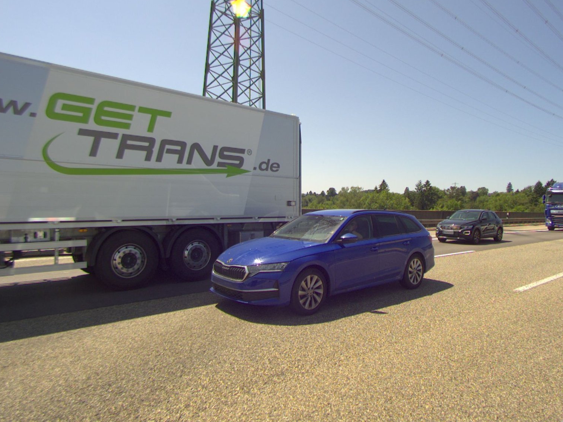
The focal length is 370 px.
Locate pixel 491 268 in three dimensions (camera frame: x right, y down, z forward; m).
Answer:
(5.36, 1.41, 9.17)

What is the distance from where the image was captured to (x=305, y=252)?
17.0ft

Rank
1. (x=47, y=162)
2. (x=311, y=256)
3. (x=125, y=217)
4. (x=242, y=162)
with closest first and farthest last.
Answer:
(x=311, y=256) → (x=47, y=162) → (x=125, y=217) → (x=242, y=162)

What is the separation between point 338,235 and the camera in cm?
570

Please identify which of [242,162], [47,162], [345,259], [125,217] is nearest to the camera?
[345,259]

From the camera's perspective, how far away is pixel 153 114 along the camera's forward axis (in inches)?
273

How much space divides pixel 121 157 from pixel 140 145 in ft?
1.30

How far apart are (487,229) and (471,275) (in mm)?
9896

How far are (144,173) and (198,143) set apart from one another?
1222mm

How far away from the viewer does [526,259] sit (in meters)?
10.7

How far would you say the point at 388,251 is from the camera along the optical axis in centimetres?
626

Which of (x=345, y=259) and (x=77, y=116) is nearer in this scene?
(x=345, y=259)

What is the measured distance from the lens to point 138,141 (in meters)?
6.93

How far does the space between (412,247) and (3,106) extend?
271 inches

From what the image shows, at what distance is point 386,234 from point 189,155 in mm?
4042

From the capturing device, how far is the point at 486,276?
806cm

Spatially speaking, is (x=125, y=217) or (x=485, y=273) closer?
(x=125, y=217)

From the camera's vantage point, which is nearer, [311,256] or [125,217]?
[311,256]

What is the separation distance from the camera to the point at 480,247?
551 inches

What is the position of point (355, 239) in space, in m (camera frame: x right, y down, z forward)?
(1.14, 0.42, 5.59)

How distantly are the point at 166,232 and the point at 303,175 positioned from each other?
11.4 feet

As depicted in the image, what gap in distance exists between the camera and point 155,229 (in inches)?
298

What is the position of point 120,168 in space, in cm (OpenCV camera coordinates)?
(-278, -72, 659)
